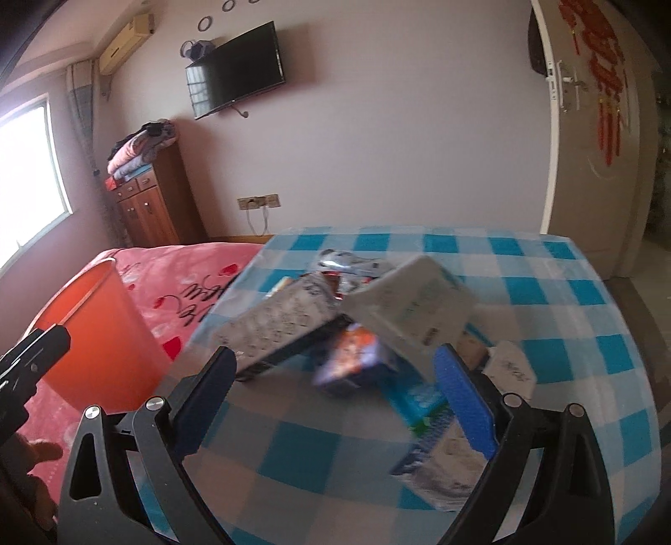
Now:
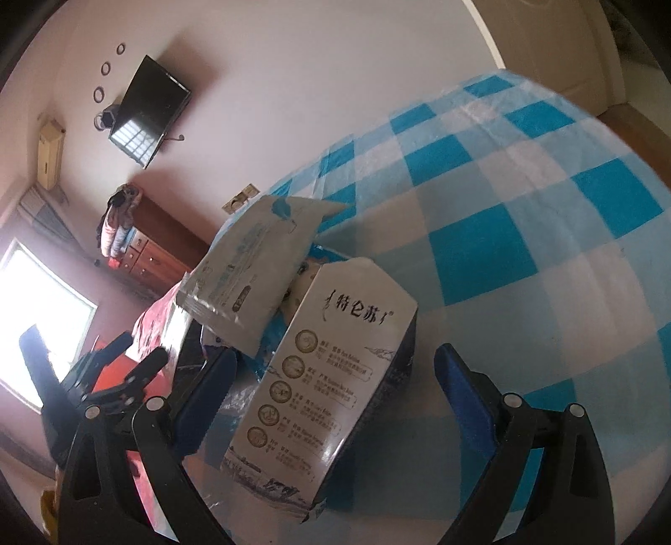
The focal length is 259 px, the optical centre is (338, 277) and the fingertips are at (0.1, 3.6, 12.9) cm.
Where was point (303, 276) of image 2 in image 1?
[463, 339]
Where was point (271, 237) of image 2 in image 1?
[449, 298]
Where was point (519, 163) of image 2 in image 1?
[573, 319]
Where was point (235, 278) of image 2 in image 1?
[421, 316]
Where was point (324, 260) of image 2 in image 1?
[475, 333]
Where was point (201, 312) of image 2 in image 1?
[382, 330]
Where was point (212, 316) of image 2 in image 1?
[397, 339]
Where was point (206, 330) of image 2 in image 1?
[388, 348]
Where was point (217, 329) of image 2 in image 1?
[403, 352]
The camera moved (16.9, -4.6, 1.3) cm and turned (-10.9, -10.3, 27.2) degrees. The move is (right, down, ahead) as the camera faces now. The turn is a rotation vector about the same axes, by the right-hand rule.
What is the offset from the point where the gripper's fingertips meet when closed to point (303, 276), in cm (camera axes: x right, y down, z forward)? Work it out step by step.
Match in image 1: (463, 339)
Lens distortion: too large to triangulate
Depth ≈ 16.7 cm
Right of the camera = (x - centre x) × depth / focal length = (303 - 338) × 16.7 / 259 = -2.3 cm
Down from the camera = (y - centre y) × depth / focal length = (276 - 277) × 16.7 / 259 = -0.1 cm
From the fingertips = (right, down, depth) - fingertips = (-2.3, -0.1, 16.7) - (0.1, 3.6, 12.9) = (-2.4, -3.7, 3.8) cm
Is that point where the fingertips would close? no
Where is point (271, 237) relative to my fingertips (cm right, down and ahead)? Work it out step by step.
Match in image 1: (449, 298)
Lens distortion: small
Without the rotation = (449, 298) rotated by (10.9, 10.3, -27.2) degrees = (496, 178)
Disparity in x = 496 - 271 = 225 px
Pixels from centre = 496 - 338 = 158 px
Depth = (focal length × move right - pixels from centre × move ahead) / disparity = (259 × 16.9 - 158 × 1.3) / 225 = (4377.1 - 205.4) / 225 = 4171.7 / 225 = 18.5 cm
Right of the camera ≈ -4.9 cm
Down from the camera ≈ -3.0 cm
From the fingertips = (right, down, depth) - fingertips = (-4.9, -3.0, 18.5) - (0.1, 3.6, 12.9) = (-5.0, -6.6, 5.6) cm
Is that point where the fingertips would close? no
